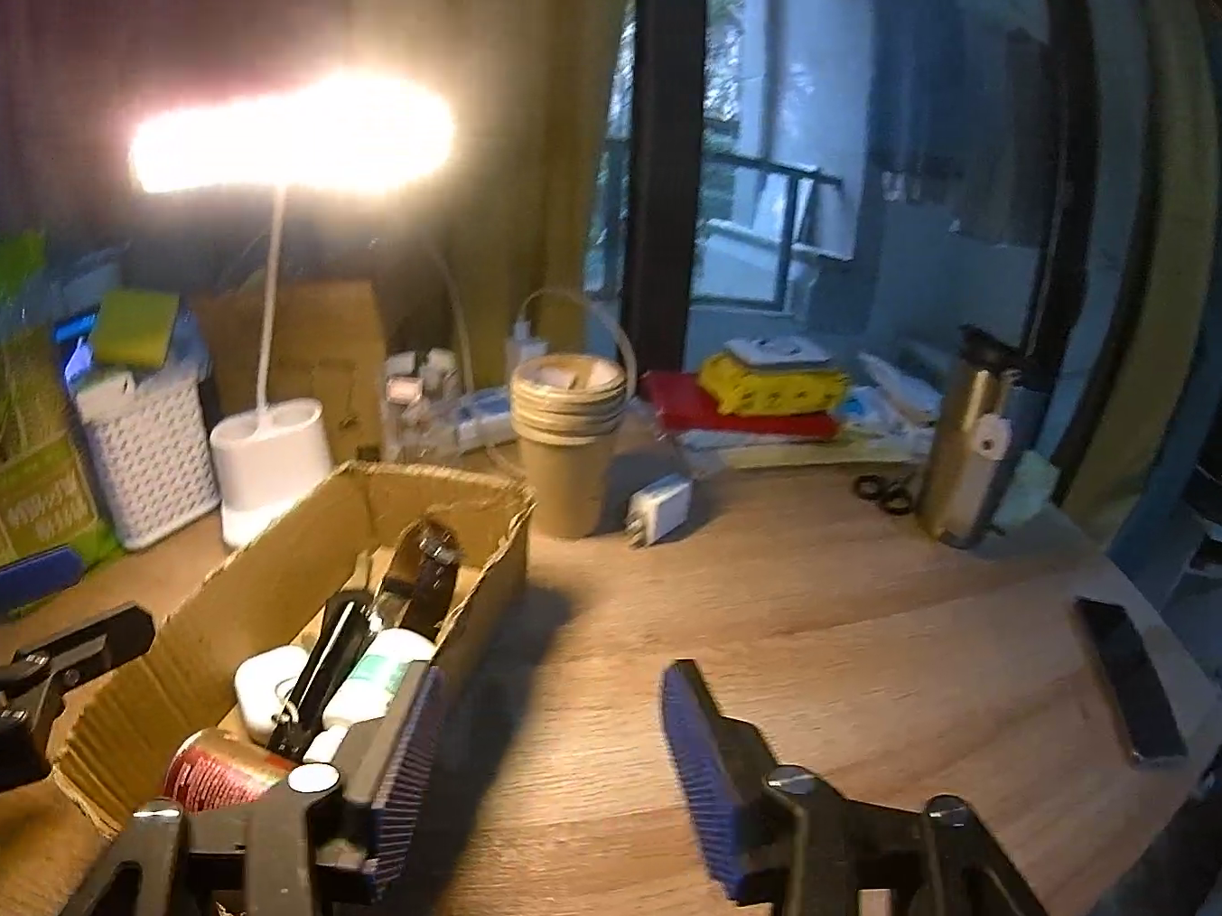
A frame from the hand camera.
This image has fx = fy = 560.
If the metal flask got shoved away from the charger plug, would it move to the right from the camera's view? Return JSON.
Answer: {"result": "yes"}
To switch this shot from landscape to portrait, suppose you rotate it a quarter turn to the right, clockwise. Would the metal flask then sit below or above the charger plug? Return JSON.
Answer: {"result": "below"}
